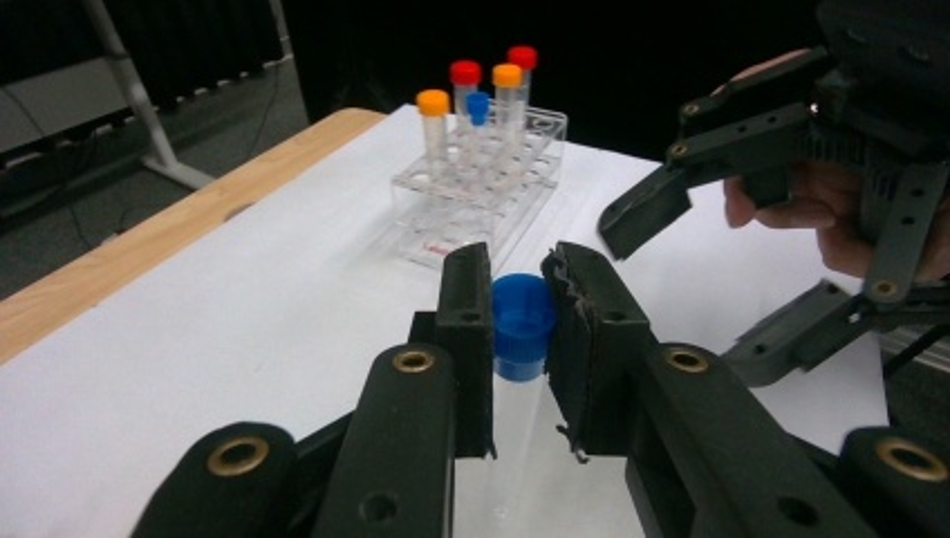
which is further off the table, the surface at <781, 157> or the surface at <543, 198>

the surface at <781, 157>

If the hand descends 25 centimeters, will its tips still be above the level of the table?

no

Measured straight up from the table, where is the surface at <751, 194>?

14.1 centimeters

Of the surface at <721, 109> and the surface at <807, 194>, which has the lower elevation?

the surface at <807, 194>

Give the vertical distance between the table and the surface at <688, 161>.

15.6 centimeters

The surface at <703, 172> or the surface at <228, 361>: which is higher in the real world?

the surface at <703, 172>

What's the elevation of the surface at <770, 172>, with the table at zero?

15.4 centimeters

